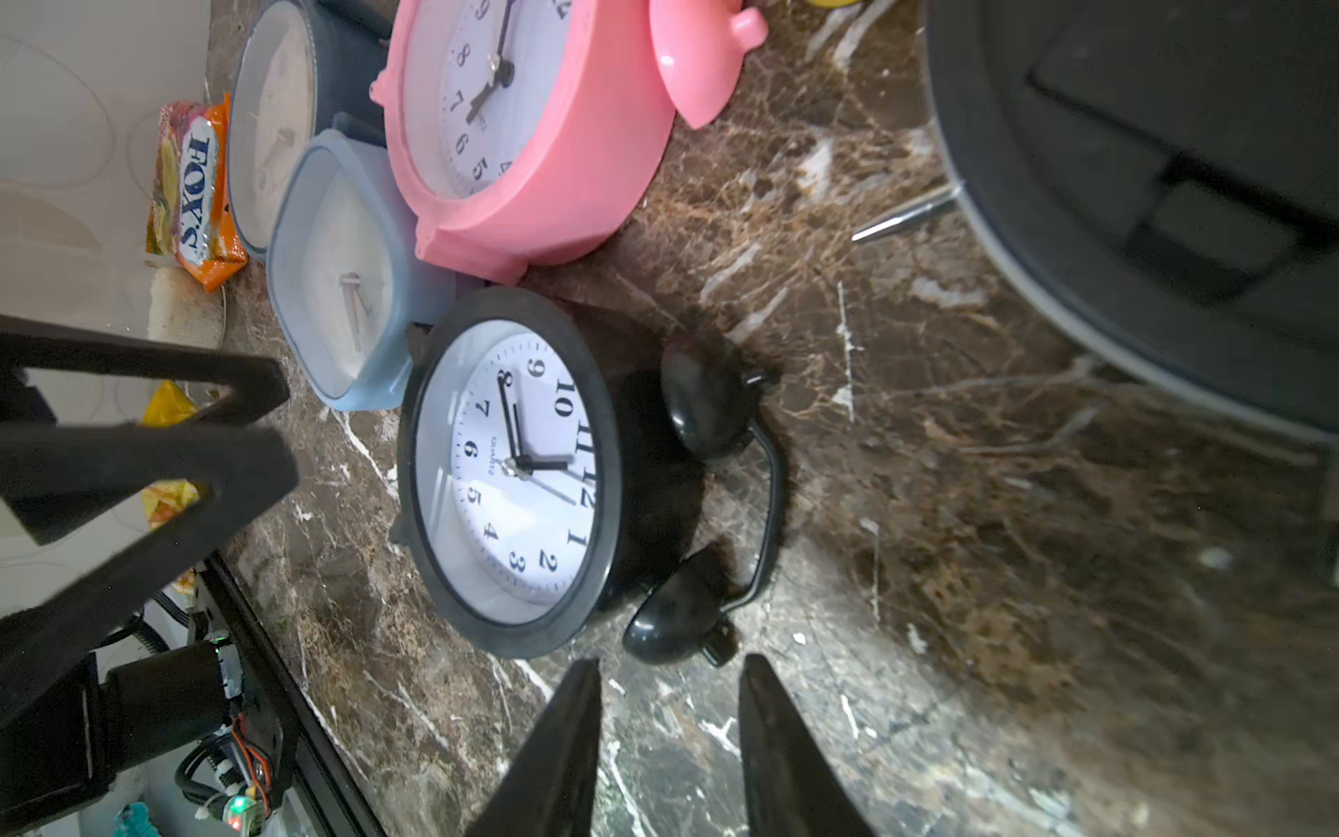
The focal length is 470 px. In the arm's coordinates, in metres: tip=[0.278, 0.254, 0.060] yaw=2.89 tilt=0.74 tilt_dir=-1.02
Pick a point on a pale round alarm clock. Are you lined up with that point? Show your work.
Pale round alarm clock: at (527, 94)
Where the gripper would land if lowered vertically: (763, 604)
Offset right in the picture ≈ -0.069 m
Offset up in the picture ≈ 0.148 m
Picture right, in the arm's axes = (cos(yaw), sin(yaw)) = (cos(2.89), sin(2.89)) = (-0.969, 0.249)
Picture up, in the arm's axes = (-sin(yaw), cos(yaw)) = (-0.249, -0.969)
Move = offset right * picture right + offset up * picture up = -0.069 * (-0.969, 0.249) + 0.148 * (-0.249, -0.969) = (0.030, -0.161) m
Goal = tip + move = (0.278, 0.254) + (0.030, -0.161) = (0.308, 0.093) m
Length of the move = sqrt(0.030^2 + (-0.161)^2) = 0.164 m
Lined up (within 0.02 m)? 0.164 >= 0.02, so no
